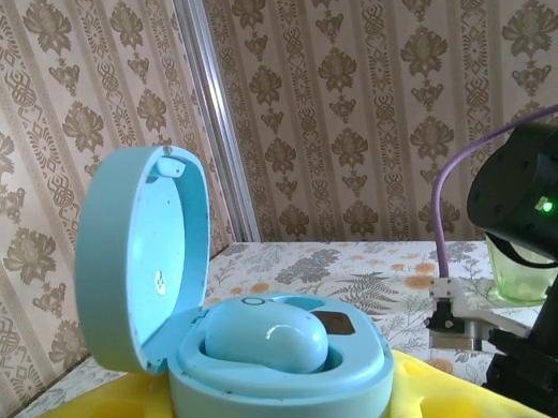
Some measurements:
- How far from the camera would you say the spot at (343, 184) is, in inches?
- About 30.8 in
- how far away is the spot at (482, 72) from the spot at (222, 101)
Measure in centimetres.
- About 46.0 cm
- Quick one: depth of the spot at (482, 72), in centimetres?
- About 61.9 cm
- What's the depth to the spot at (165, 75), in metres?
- About 0.750 m
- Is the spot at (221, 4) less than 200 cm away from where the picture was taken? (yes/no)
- Yes
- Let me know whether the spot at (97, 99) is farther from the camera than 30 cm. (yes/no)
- Yes
